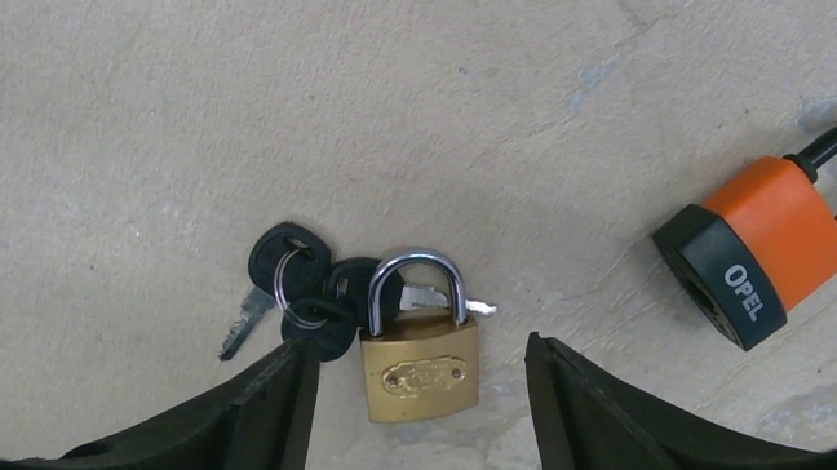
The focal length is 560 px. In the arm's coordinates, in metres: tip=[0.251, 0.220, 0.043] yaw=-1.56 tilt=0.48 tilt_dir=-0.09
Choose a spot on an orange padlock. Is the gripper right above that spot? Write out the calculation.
Orange padlock: at (765, 253)
Where the gripper would land: (419, 294)
Gap right in the picture ~ 0.096 m
Gap up in the picture ~ 0.018 m
Picture right, in the arm's axes = (cos(yaw), sin(yaw)) = (cos(-1.56), sin(-1.56)) = (0.011, -1.000)
Picture up, in the arm's axes = (-sin(yaw), cos(yaw)) = (1.000, 0.011)
Move = gap right * picture right + gap up * picture up = 0.096 * (0.011, -1.000) + 0.018 * (1.000, 0.011) = (0.019, -0.096) m
New position = tip + move = (0.251, 0.220) + (0.019, -0.096) = (0.270, 0.124) m
Distance to move = sqrt(0.019**2 + (-0.096)**2) = 0.098 m
Lined up (within 0.02 m)? 0.098 >= 0.02, so no
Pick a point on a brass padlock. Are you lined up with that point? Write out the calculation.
Brass padlock: at (420, 371)
Where the gripper would land: (419, 294)
Gap right in the picture ~ -0.001 m
Gap up in the picture ~ -0.023 m
Picture right, in the arm's axes = (cos(yaw), sin(yaw)) = (cos(-1.56), sin(-1.56)) = (0.011, -1.000)
Picture up, in the arm's axes = (-sin(yaw), cos(yaw)) = (1.000, 0.011)
Move = gap right * picture right + gap up * picture up = -0.001 * (0.011, -1.000) + (-0.023) * (1.000, 0.011) = (-0.023, 0.001) m
New position = tip + move = (0.251, 0.220) + (-0.023, 0.001) = (0.228, 0.221) m
Distance to move = sqrt((-0.023)**2 + 0.001**2) = 0.023 m
Lined up (within 0.02 m)? 0.023 >= 0.02, so no
